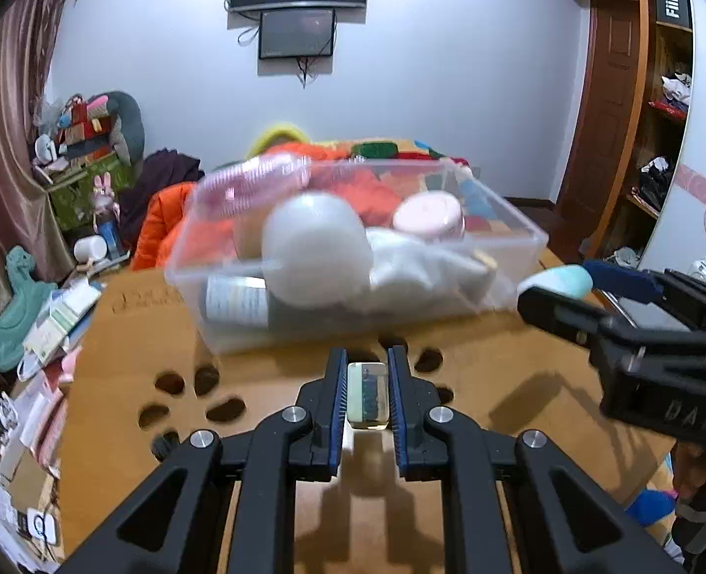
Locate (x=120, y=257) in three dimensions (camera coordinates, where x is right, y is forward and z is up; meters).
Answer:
(-0.786, 0.801, 0.092)

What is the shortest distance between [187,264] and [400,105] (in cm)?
181.3

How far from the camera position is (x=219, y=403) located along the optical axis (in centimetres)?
17.0

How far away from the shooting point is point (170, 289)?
0.789 feet

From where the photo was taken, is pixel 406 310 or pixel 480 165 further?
pixel 480 165

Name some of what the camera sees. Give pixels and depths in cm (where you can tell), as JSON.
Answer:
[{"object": "clear plastic bin", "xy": [513, 266]}, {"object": "wooden table", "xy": [518, 375], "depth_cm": 19.3}]

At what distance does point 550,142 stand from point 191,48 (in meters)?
2.565

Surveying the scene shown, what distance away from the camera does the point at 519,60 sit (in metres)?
1.394

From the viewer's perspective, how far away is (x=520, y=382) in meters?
0.188

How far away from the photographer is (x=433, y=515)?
0.405ft

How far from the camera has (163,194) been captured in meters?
0.390

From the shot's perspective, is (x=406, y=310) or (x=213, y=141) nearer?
(x=406, y=310)

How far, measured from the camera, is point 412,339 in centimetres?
21.7

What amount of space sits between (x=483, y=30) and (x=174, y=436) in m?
2.222

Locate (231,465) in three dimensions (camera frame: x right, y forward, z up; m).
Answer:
(-0.031, 0.064, -0.045)

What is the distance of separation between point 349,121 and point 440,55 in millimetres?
713

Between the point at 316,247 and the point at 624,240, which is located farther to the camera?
the point at 624,240

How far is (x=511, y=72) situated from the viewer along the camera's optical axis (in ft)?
4.776
